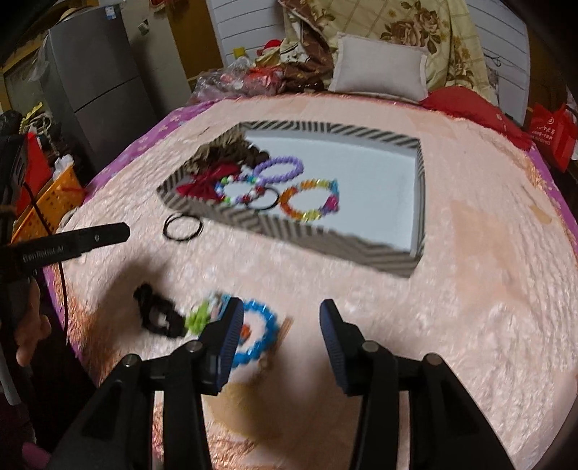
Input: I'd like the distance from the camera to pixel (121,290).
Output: 22 centimetres
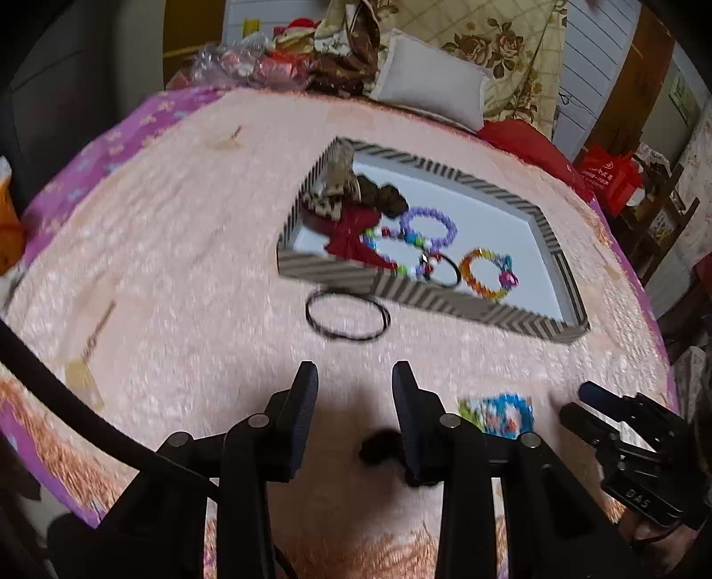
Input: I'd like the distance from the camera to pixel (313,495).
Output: 14 centimetres
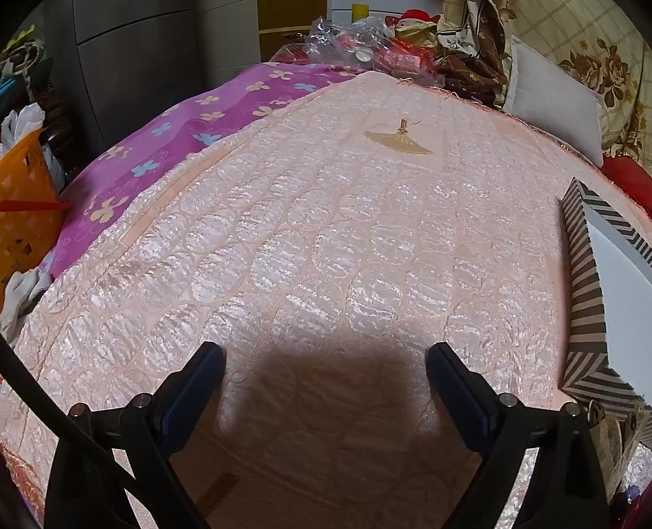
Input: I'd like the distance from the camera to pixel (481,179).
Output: 21 centimetres
